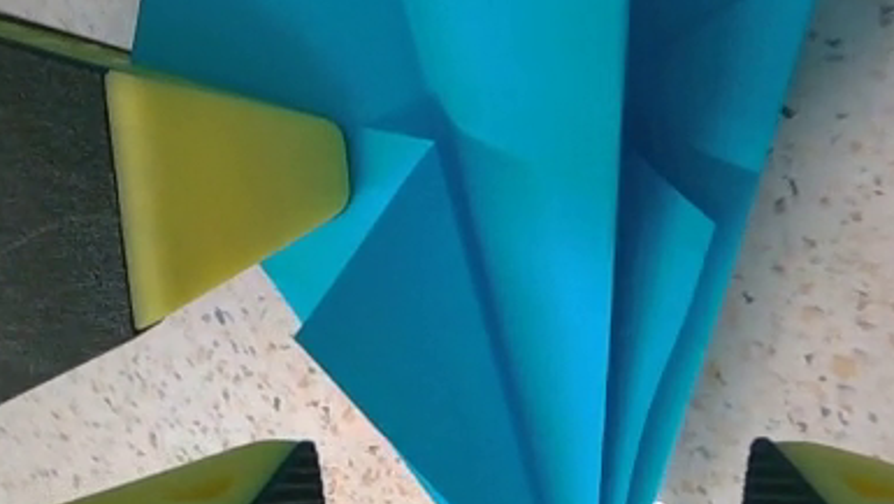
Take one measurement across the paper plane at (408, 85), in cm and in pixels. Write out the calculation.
Real size ≈ 10.0 cm
Opposite edges: (139, 31), (765, 157)
Size in pixels = √((765 - 139)² + (157 - 31)²) = 639 px
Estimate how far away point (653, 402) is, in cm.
13.1
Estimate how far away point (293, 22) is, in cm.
14.3
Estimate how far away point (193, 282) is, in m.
0.124
